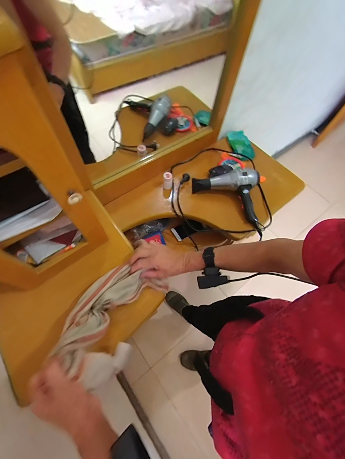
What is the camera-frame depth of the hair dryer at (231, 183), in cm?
76.2
